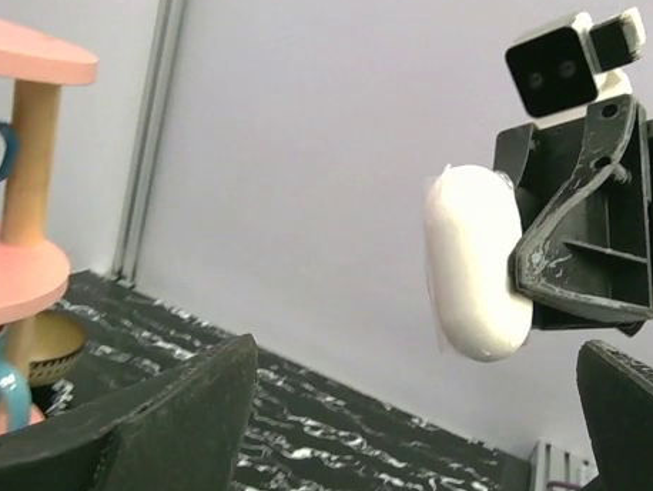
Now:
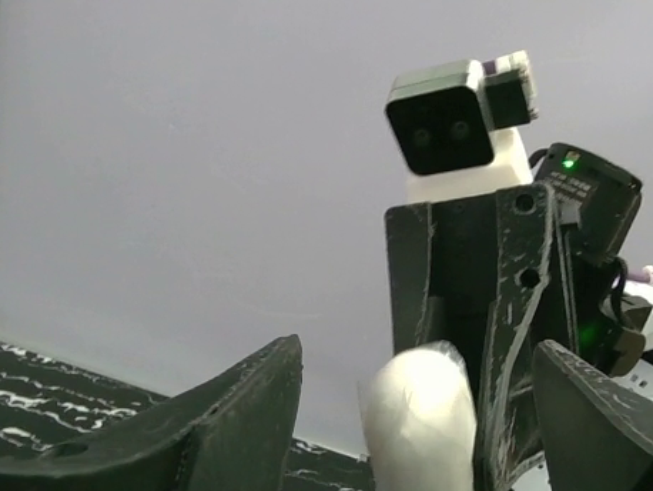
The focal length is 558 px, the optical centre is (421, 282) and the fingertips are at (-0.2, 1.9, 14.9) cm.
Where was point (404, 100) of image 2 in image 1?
[519, 46]
